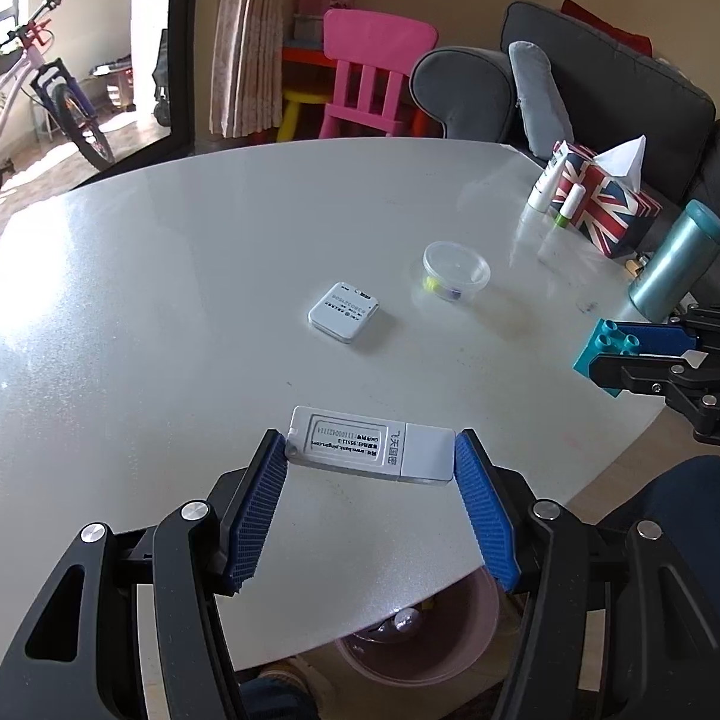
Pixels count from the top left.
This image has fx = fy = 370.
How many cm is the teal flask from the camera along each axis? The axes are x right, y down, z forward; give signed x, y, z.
[34.7, -10.3, 29.9]
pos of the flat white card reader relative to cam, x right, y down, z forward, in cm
[-2.0, -2.7, 26.9]
